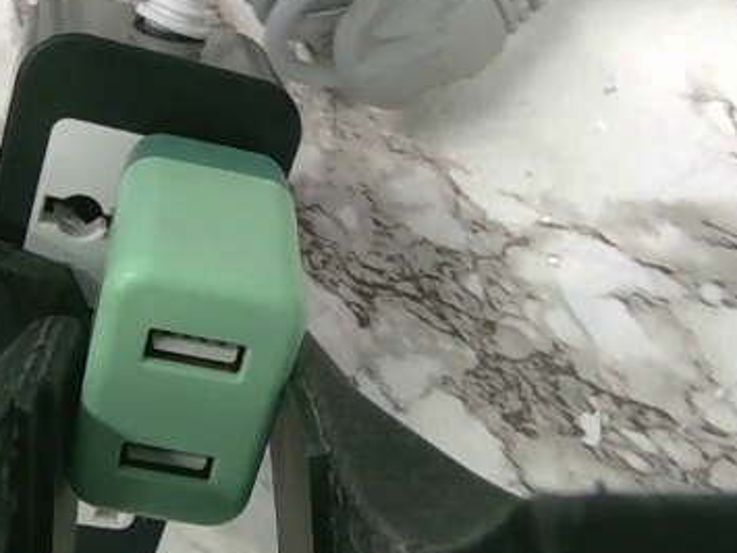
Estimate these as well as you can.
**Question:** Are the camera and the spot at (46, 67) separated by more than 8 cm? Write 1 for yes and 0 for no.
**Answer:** 1

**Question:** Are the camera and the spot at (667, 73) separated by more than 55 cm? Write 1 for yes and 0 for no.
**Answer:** 0

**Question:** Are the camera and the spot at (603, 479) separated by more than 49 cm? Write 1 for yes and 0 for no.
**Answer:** 0

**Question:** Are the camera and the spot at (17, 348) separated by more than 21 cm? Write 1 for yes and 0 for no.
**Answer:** 0

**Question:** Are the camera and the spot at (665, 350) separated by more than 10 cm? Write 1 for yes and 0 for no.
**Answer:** 1

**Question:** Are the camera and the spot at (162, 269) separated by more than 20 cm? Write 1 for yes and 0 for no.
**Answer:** 0

